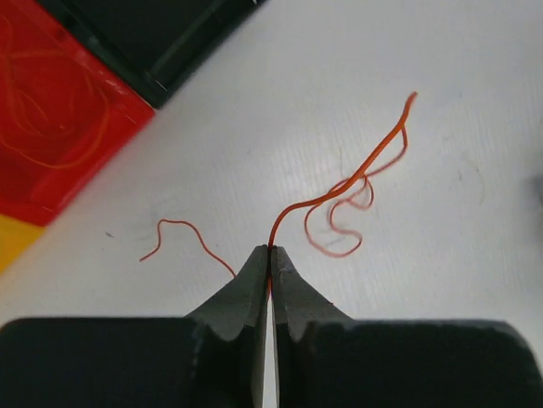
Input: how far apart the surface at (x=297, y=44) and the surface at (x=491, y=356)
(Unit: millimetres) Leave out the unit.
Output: 296
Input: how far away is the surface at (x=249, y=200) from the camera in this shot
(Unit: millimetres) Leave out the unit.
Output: 303
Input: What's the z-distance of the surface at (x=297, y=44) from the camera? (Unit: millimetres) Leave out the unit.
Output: 292
